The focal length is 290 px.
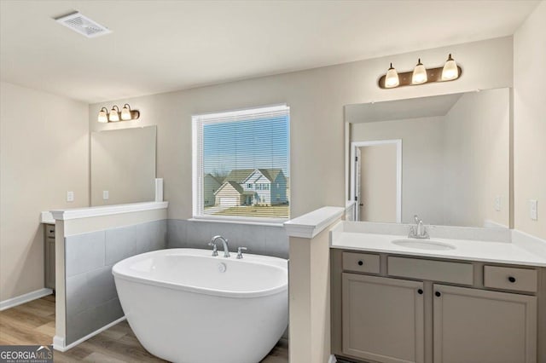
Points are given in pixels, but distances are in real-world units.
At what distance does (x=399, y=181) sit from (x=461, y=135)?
57cm

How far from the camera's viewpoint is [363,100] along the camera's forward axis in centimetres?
254

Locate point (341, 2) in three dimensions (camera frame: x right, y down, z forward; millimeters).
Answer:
(407, -1063, 1734)

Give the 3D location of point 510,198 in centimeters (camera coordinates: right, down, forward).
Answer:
(171, 13, 211)

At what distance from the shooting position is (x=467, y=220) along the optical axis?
2.28 m

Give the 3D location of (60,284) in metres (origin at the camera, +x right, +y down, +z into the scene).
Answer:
(-1.76, 0.85, 2.42)

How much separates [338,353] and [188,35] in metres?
2.54

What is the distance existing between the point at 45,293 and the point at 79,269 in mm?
1495

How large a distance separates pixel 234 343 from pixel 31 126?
128 inches

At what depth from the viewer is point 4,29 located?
78.5 inches

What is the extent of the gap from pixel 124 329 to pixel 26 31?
8.32 feet

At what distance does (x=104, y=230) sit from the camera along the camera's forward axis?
273 centimetres

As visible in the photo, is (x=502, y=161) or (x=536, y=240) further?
(x=502, y=161)

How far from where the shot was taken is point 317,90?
2.70 metres

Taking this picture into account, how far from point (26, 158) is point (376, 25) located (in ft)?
12.3

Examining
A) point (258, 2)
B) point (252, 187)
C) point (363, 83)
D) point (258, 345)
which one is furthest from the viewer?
point (252, 187)

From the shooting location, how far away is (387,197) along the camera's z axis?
2.49 m

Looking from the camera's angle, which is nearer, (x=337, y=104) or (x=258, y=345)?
(x=258, y=345)

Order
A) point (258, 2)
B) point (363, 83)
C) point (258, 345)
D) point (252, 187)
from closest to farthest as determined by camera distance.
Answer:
point (258, 2) < point (258, 345) < point (363, 83) < point (252, 187)

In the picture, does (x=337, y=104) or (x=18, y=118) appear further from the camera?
(x=18, y=118)

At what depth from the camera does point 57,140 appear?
3.54 metres

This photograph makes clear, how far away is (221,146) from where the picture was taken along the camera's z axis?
325 cm

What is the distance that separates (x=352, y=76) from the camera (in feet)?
8.44
